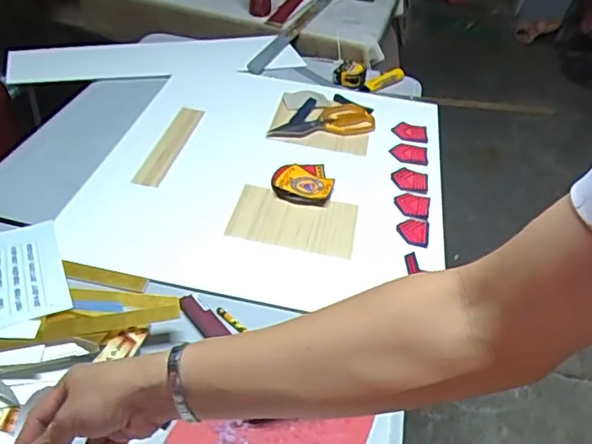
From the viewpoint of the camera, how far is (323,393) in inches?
14.67

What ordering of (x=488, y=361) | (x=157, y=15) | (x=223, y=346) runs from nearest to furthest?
(x=488, y=361) < (x=223, y=346) < (x=157, y=15)

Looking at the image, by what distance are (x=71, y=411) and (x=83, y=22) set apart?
1595 mm

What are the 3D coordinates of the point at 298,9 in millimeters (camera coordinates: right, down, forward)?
(6, -626, 1629)

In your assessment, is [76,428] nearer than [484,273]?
No

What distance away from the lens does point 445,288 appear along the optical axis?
0.357m

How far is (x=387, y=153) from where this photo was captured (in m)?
1.064

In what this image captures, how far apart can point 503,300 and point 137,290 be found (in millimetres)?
537

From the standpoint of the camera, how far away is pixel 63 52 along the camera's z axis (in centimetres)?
126.9

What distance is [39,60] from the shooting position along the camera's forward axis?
1225mm

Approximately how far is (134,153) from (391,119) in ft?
1.722

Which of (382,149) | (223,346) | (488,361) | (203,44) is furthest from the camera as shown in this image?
(203,44)

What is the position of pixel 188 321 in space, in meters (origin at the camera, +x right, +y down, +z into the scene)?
(-0.137, 0.126, 0.701)

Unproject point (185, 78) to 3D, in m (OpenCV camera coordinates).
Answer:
(-0.244, -0.318, 1.220)

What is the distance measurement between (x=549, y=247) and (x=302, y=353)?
170 millimetres

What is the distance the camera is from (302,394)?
0.376 metres

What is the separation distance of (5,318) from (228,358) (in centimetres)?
39.1

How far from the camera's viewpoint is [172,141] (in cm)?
104.0

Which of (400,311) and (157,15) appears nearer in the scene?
(400,311)

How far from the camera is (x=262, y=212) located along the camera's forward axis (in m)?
0.874

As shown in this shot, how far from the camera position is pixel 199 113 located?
1117mm

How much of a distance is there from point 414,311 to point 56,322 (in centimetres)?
46.4

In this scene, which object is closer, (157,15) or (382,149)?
(382,149)
